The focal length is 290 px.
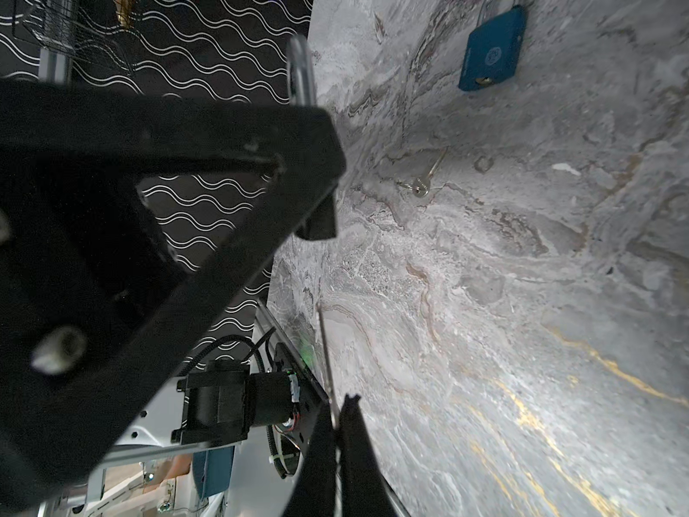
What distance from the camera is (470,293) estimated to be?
0.196m

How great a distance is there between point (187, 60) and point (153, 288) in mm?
624

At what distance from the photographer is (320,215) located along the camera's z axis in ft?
0.234

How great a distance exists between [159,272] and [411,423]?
0.212 m

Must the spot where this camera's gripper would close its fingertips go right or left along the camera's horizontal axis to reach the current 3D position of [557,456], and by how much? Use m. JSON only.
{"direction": "right", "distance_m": 0.107}

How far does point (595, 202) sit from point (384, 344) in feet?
0.598

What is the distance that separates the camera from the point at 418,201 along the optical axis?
0.817 feet

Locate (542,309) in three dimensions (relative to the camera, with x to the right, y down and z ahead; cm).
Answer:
(10.6, 2.6, 15.8)

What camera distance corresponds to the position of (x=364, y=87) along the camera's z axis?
351 mm

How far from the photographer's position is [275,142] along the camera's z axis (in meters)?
0.061

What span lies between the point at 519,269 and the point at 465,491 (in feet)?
0.440

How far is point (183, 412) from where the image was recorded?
316 mm

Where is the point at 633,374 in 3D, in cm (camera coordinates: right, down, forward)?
(12.2, 4.6, 12.6)

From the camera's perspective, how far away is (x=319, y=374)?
1.232 ft

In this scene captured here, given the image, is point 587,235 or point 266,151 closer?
point 266,151

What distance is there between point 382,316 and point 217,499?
79.4cm

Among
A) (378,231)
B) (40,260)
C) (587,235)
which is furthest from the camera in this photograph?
(378,231)

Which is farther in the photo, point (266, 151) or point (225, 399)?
point (225, 399)

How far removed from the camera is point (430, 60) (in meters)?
0.253

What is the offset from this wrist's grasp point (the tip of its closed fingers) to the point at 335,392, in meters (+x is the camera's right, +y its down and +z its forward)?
(-0.008, 0.095, 0.240)

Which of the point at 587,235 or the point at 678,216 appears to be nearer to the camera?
the point at 678,216

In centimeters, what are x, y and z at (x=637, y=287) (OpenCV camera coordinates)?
(12.6, 1.2, 12.7)

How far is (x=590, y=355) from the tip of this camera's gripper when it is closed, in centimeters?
12.6

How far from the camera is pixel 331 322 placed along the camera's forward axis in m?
0.360

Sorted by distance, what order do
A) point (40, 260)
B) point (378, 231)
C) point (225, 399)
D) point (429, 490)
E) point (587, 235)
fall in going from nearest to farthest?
point (40, 260)
point (587, 235)
point (429, 490)
point (378, 231)
point (225, 399)

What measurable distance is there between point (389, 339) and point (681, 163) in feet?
0.668

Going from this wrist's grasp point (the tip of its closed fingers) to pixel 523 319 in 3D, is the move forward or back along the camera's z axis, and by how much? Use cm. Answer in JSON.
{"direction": "forward", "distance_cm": 7.0}
